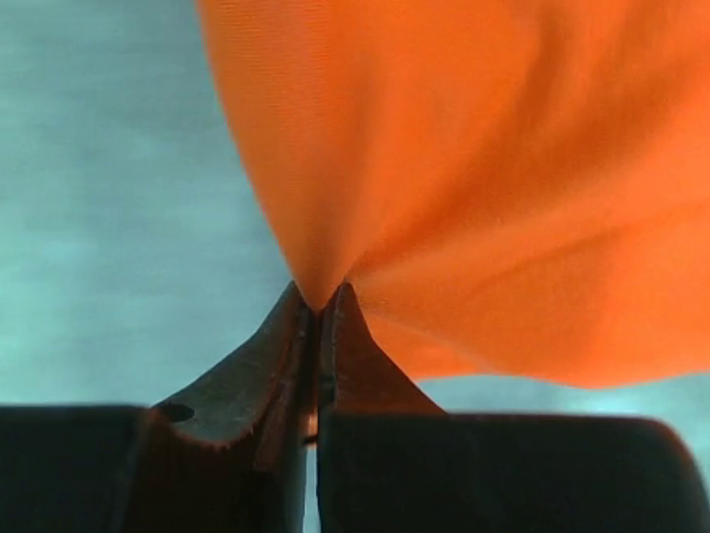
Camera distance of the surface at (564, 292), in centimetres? ~16.9 centimetres.
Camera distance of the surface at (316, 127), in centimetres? ~14.4 centimetres.
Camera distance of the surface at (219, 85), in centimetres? ~14.3 centimetres.
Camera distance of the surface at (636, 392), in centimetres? ~19.3 centimetres.
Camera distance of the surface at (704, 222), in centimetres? ~16.4 centimetres.
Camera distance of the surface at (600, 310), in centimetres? ~17.2 centimetres.
